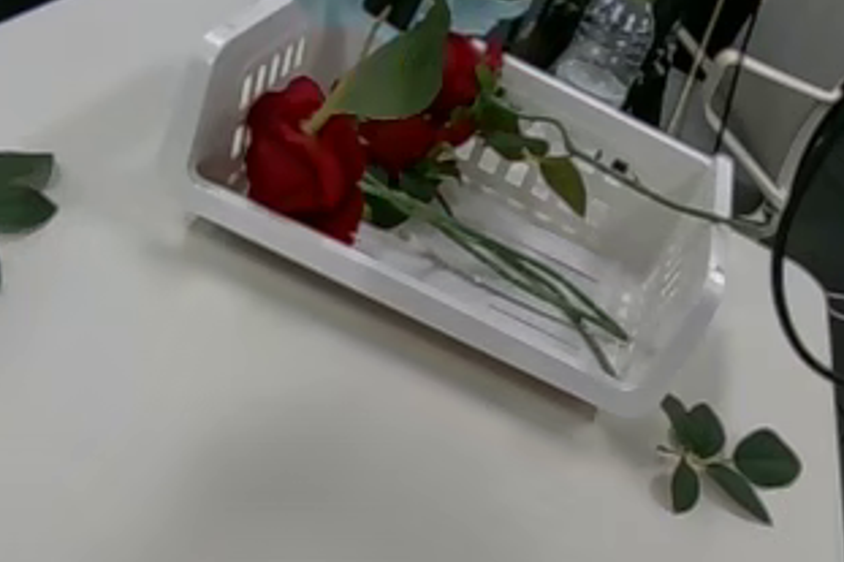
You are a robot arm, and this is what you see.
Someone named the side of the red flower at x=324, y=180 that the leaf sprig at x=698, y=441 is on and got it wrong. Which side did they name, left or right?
left
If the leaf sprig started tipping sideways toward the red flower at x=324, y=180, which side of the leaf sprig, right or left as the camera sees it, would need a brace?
left
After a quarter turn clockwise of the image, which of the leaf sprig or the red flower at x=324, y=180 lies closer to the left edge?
the leaf sprig
